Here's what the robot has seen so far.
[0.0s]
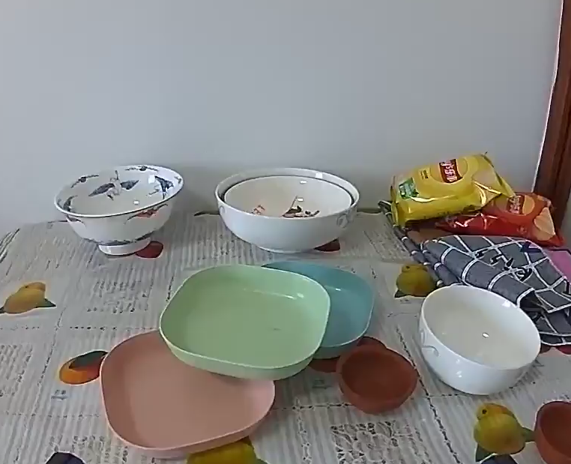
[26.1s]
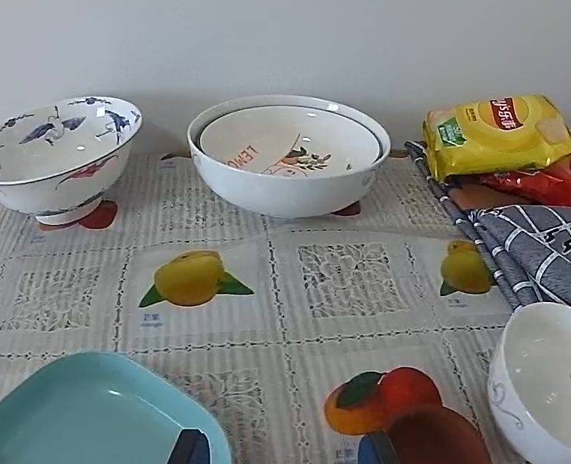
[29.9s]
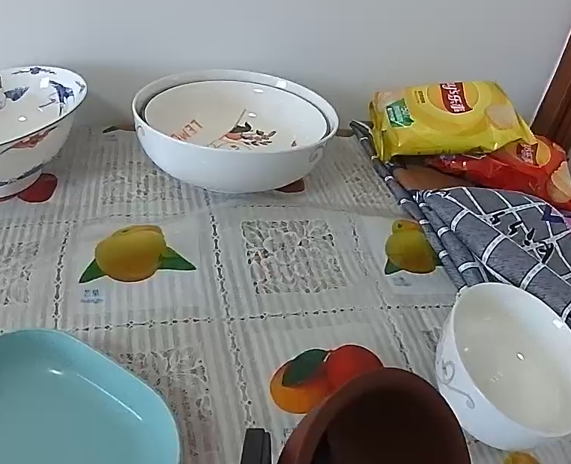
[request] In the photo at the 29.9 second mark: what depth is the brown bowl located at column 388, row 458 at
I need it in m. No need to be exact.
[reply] 0.12 m.
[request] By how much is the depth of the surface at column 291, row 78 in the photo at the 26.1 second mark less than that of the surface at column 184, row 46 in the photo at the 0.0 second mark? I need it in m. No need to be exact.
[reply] 0.11 m.
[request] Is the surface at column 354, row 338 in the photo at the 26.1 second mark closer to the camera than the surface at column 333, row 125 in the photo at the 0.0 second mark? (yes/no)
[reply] Yes.
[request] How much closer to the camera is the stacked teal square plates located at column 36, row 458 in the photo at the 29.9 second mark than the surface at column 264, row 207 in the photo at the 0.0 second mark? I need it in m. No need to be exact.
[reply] 0.50 m.
